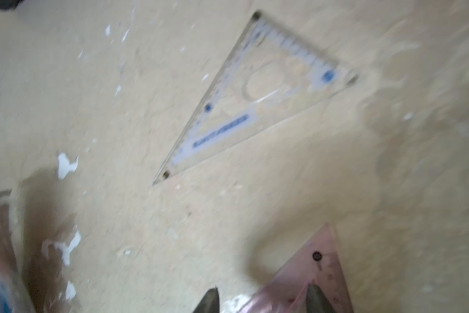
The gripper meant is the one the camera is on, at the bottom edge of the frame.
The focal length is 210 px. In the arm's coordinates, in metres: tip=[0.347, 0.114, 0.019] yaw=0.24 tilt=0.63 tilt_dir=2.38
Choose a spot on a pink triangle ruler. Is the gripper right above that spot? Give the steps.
Pink triangle ruler: pixel (328, 254)
Spot straight below the gripper: (270, 289)
Error right in the picture ≈ 0.029 m
Error up in the picture ≈ 0.020 m
Picture right, in the arm's axes = (cos(yaw), sin(yaw)) = (cos(0.24), sin(0.24)) = (0.971, 0.238)
Picture up, in the arm's axes = (-sin(yaw), cos(yaw)) = (-0.238, 0.971)
Move = error right * picture right + error up * picture up = 0.029 * (0.971, 0.238) + 0.020 * (-0.238, 0.971) = (0.023, 0.026) m
New position = tip + move = (0.347, 0.114) + (0.023, 0.026) = (0.370, 0.140) m
Distance to move = sqrt(0.023^2 + 0.026^2) = 0.035 m
Lined up (within 0.02 m)? 0.035 >= 0.02, so no
